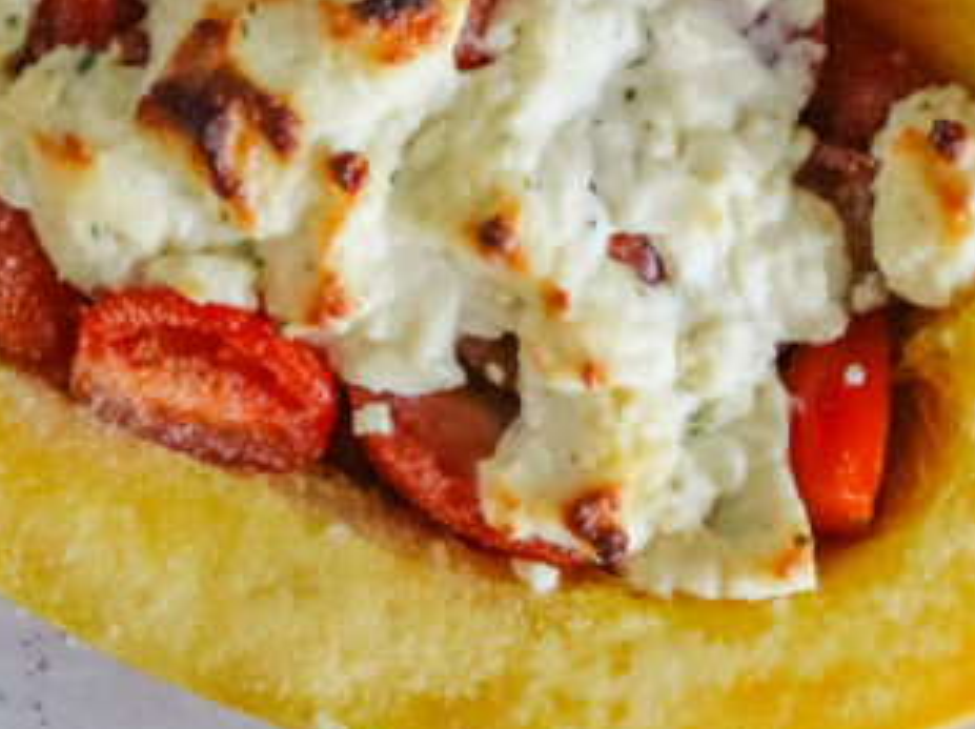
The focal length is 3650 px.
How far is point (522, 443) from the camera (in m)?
0.433
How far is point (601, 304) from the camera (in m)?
0.428
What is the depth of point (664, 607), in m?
0.431
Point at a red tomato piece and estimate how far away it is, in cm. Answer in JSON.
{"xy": [203, 377], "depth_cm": 43.5}
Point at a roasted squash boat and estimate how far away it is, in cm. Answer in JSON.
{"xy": [418, 143], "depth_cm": 43.6}
